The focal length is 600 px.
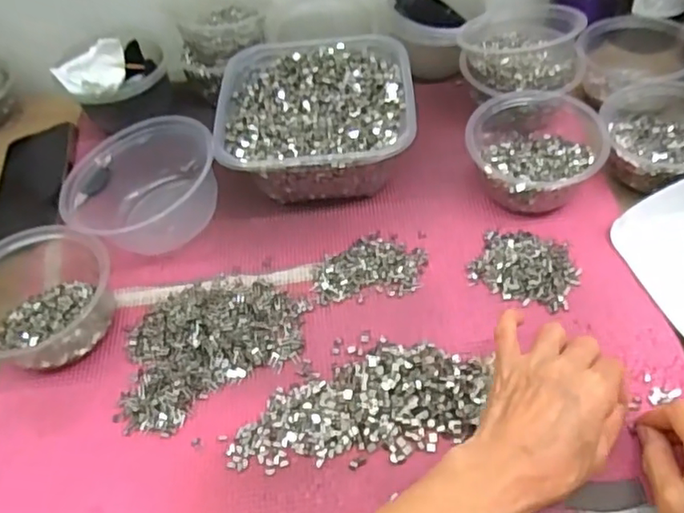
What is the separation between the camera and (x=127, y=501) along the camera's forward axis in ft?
1.352

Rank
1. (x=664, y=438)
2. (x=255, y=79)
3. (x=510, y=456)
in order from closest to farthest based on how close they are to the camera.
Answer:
(x=510, y=456)
(x=664, y=438)
(x=255, y=79)

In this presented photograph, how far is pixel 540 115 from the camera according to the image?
0.553m

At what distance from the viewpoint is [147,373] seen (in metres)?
0.466

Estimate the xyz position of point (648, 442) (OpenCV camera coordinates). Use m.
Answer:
(0.194, 0.118, 0.369)

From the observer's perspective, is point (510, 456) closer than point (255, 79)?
Yes

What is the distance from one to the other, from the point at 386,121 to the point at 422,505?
33.0 cm

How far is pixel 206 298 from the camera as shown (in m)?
0.495

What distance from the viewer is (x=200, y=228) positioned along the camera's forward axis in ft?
1.800

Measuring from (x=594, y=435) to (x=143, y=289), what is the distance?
37.1 centimetres

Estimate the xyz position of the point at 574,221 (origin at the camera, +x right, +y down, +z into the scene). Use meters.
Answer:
(0.201, -0.030, 0.507)

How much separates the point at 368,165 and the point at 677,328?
27.4 cm

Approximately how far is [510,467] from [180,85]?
50.8cm

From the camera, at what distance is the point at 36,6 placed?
2.182 feet

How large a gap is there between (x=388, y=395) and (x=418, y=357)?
37mm

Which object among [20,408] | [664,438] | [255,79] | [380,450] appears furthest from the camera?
[255,79]

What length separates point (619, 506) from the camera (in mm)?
371

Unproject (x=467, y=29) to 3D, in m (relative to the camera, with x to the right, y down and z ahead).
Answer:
(0.119, -0.216, 0.565)

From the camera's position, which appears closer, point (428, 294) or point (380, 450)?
point (380, 450)

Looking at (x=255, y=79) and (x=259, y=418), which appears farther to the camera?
(x=255, y=79)

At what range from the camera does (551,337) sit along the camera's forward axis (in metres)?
0.386

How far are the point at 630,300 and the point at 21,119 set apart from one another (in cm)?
64.8

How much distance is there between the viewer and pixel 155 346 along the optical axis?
1.572ft
